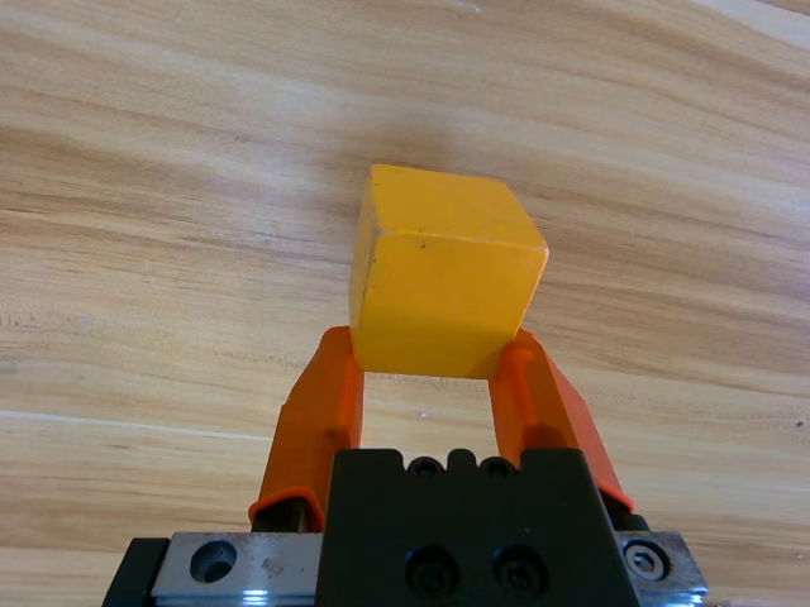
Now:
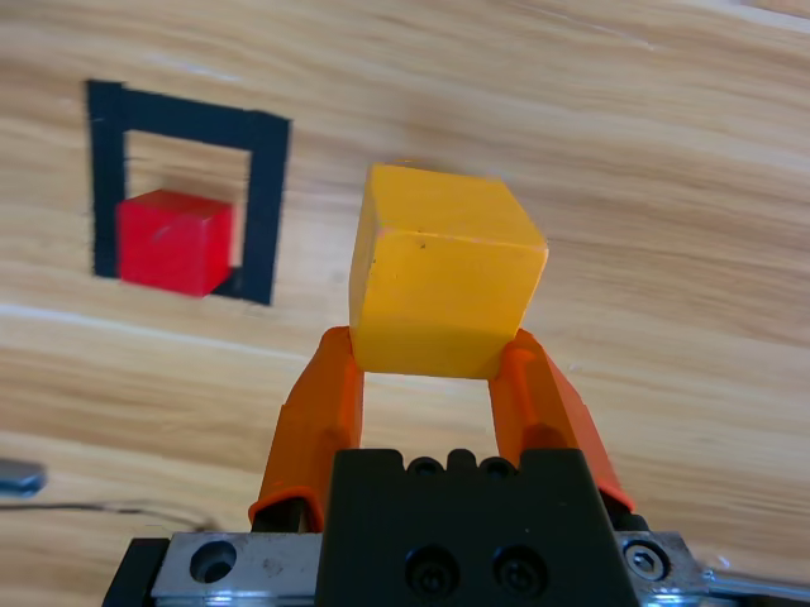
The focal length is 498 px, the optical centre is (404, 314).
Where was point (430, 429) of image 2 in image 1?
[245, 488]
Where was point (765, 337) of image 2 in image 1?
[634, 370]
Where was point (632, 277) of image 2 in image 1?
hidden
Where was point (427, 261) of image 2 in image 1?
moved
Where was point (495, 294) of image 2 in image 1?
moved
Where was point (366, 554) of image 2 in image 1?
on the gripper
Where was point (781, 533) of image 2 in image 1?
hidden
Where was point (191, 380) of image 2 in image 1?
out of view
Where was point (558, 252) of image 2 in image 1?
hidden
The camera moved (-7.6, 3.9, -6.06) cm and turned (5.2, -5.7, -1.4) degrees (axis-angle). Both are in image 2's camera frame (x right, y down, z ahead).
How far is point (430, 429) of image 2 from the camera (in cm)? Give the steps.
Match in image 1: (245, 488)
Lens distortion: small
Corrected for the turn = (245, 488) rotated by (-5.2, 5.7, 1.4) degrees = (289, 532)
Shift in x = 289 − 430 = -141 px
Pixels from centre = 289 − 404 = -115 px
Depth = (focal length × move right − pixels from centre × move ahead) ÷ shift = (498 × (-7.6) − (-115) × (-6.06)) ÷ (-141) = (-3784.8 − 696.9) ÷ (-141) = -4481.7 ÷ (-141) = 31.8 cm
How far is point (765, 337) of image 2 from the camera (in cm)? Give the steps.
Match in image 1: (634, 370)
Lens distortion: small
Corrected for the turn = (634, 370) rotated by (-5.2, 5.7, 1.4) degrees = (699, 427)
Shift in y = 427 − 337 = 90 px
Pixels from centre = 427 − 314 = 113 px
Depth = (focal length × move down − pixels from centre × move ahead) ÷ shift = (498 × 3.9 − 113 × (-6.06)) ÷ 90 = (1942.2 − (-684.78)) ÷ 90 = 2626.98 ÷ 90 = 29.2 cm
